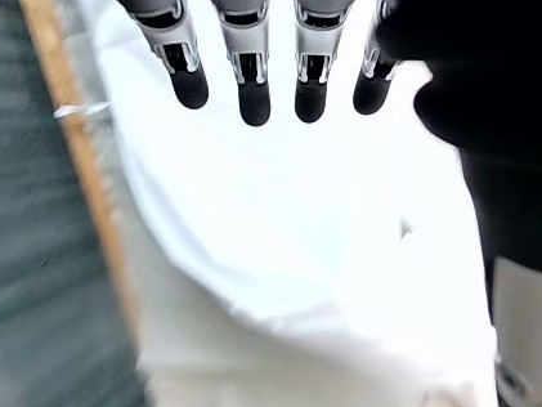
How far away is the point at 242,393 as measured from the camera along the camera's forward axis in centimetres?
42.5

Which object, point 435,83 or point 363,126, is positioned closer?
point 435,83

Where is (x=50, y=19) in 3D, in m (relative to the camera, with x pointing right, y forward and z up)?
(-0.196, 0.356, 0.164)

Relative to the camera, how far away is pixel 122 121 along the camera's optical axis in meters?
0.324

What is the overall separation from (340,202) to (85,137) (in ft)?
0.821

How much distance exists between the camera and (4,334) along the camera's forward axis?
58.0 cm

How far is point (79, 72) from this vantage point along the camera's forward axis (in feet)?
1.168

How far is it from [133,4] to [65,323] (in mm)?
675

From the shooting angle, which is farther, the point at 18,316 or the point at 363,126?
the point at 18,316

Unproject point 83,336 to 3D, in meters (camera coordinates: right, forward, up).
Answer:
(-0.310, 0.679, -0.220)

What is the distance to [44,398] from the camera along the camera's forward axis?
613mm

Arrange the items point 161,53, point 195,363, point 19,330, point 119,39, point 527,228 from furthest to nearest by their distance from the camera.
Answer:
1. point 19,330
2. point 195,363
3. point 119,39
4. point 161,53
5. point 527,228

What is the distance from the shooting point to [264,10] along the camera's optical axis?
0.129m

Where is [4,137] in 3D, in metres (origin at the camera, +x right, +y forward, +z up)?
(-0.407, 0.619, 0.102)

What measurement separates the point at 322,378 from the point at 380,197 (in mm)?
193

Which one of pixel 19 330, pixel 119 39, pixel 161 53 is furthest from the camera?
pixel 19 330

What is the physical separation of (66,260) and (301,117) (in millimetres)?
614

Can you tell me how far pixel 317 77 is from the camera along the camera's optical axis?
0.509ft

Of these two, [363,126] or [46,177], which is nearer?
[363,126]

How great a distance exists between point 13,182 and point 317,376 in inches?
20.92

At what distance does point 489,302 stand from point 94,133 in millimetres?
367

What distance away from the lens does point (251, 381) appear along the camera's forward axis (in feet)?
1.381

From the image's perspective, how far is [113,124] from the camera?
1.124 ft
